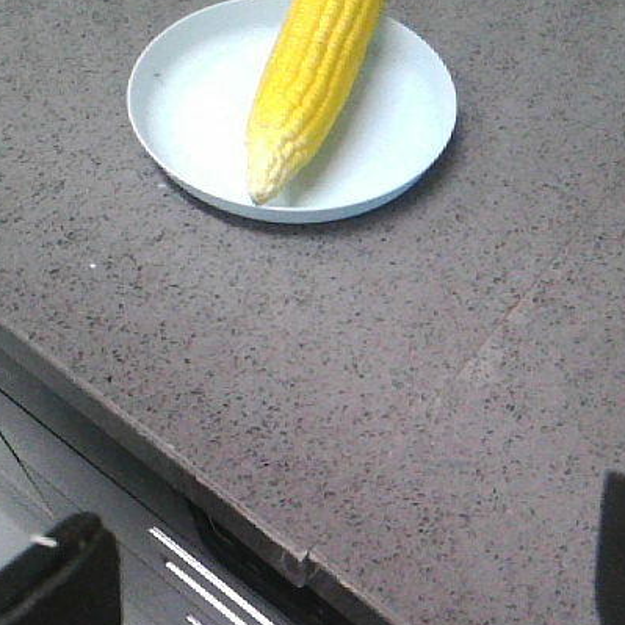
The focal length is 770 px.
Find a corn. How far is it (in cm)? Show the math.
Location: (314, 65)
Opposite edges: (262, 75), (342, 107)
Span in pixels = sqrt((342 - 262)^2 + (107 - 75)^2) = 86 px
Real span ≈ 4.5 cm
Depth = focal length * real span / span in pixels = 770 * 4.5 / 86 = 40.3 cm
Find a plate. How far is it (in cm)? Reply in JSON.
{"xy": [191, 86], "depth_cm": 46.1}
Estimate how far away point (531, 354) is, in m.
0.372
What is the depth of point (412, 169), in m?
0.420
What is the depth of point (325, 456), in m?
0.335
